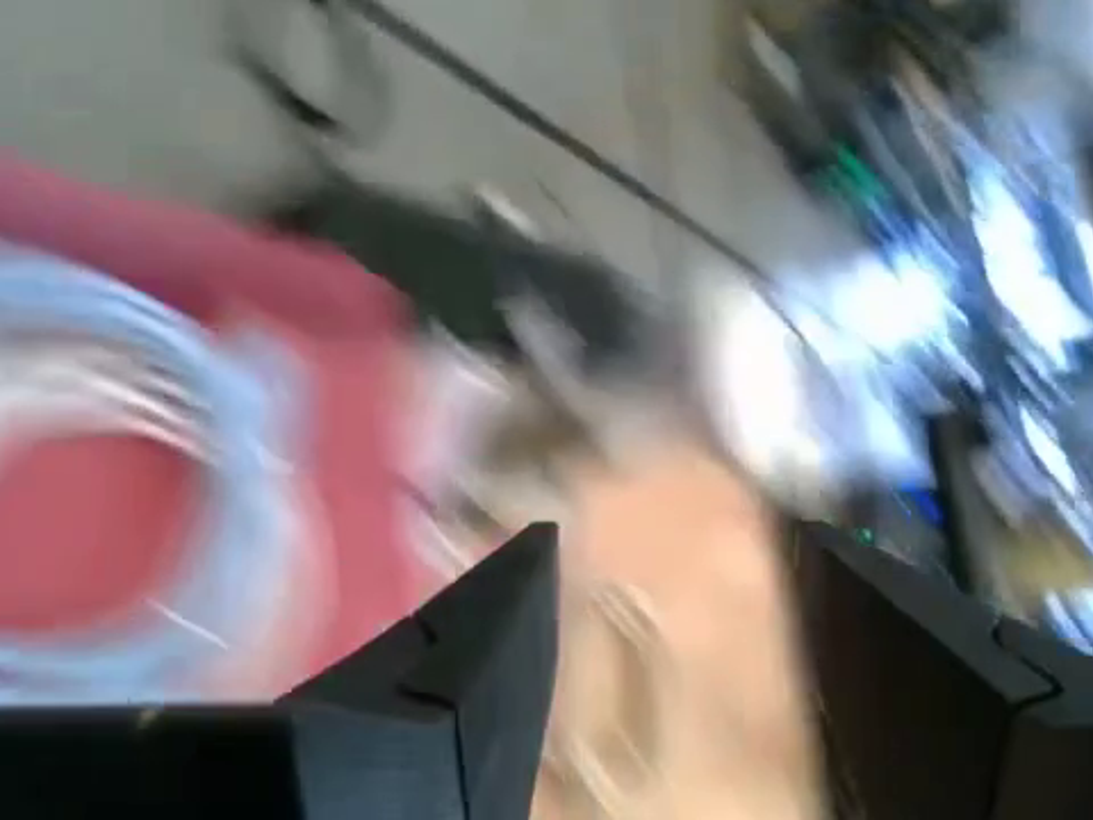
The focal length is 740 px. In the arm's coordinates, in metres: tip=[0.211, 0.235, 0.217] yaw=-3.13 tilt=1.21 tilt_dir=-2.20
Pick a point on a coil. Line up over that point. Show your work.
Coil: at (78, 411)
Going straight down, the gripper lands at: (64, 666)
Error right in the picture ≈ -0.017 m
Error up in the picture ≈ 0.073 m
Picture right, in the arm's axes = (cos(yaw), sin(yaw)) = (cos(-3.13), sin(-3.13)) = (-1.000, -0.012)
Picture up, in the arm's axes = (-sin(yaw), cos(yaw)) = (0.012, -1.000)
Move = error right × picture right + error up × picture up = -0.017 × (-1.000, -0.012) + 0.073 × (0.012, -1.000) = (0.018, -0.073) m
New position = tip + move = (0.211, 0.235) + (0.018, -0.073) = (0.229, 0.162) m
Distance to move = √(0.018² + (-0.073)²) = 0.075 m
Lined up to begin with (within 0.02 m)? 0.075 ≥ 0.02, so no
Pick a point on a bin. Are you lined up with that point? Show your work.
Bin: at (365, 433)
Going straight down, the gripper lands at: (64, 666)
Error right in the picture ≈ 0.071 m
Error up in the picture ≈ 0.098 m
Picture right, in the arm's axes = (cos(yaw), sin(yaw)) = (cos(-3.13), sin(-3.13)) = (-1.000, -0.012)
Picture up, in the arm's axes = (-sin(yaw), cos(yaw)) = (0.012, -1.000)
Move = error right × picture right + error up × picture up = 0.071 × (-1.000, -0.012) + 0.098 × (0.012, -1.000) = (-0.070, -0.099) m
New position = tip + move = (0.211, 0.235) + (-0.070, -0.099) = (0.141, 0.136) m
Distance to move = √((-0.070)² + (-0.099)²) = 0.121 m
Lined up (within 0.02 m)? 0.121 ≥ 0.02, so no
